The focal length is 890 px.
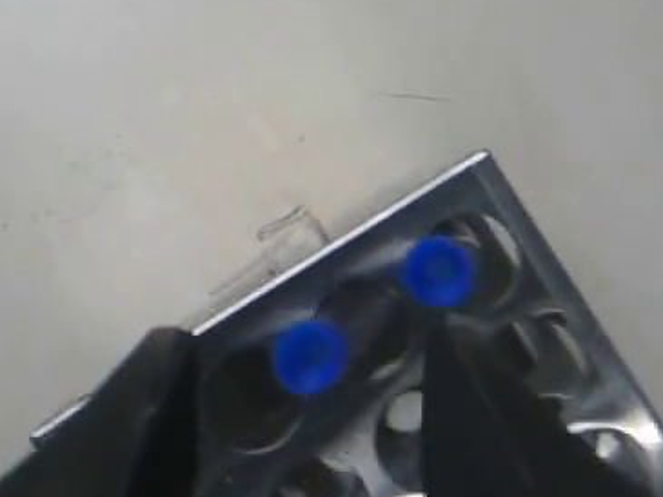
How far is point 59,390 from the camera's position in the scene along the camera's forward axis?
0.871 ft

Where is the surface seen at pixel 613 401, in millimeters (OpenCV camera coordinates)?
(56, 30, 183)

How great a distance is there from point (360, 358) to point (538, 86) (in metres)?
0.125

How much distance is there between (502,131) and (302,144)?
0.198ft

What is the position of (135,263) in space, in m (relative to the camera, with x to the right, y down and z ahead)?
(-0.058, 0.004, 0.266)

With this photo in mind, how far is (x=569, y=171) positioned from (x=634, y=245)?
0.029 m

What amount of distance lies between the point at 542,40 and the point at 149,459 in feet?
0.699

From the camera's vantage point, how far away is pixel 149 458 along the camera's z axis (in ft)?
0.297

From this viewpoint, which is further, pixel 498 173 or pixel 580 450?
pixel 498 173

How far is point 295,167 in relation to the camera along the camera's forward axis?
267 mm

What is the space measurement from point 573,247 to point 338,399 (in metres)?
0.116

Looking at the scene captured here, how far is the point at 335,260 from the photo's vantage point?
0.182m

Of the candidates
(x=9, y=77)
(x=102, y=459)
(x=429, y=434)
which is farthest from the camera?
(x=9, y=77)

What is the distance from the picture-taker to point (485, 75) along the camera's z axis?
268mm

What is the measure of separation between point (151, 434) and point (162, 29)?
0.648 ft

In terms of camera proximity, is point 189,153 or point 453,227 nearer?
point 453,227

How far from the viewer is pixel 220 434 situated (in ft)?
0.599

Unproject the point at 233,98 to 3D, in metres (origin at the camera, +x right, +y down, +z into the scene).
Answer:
(-0.030, -0.045, 0.267)

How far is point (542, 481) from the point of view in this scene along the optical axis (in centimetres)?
8.3

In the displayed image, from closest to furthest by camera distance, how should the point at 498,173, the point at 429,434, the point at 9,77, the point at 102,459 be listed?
the point at 102,459, the point at 429,434, the point at 498,173, the point at 9,77

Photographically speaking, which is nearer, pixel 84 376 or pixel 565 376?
pixel 565 376

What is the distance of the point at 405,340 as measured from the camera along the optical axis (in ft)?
0.599

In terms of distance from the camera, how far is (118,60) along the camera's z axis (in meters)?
0.266
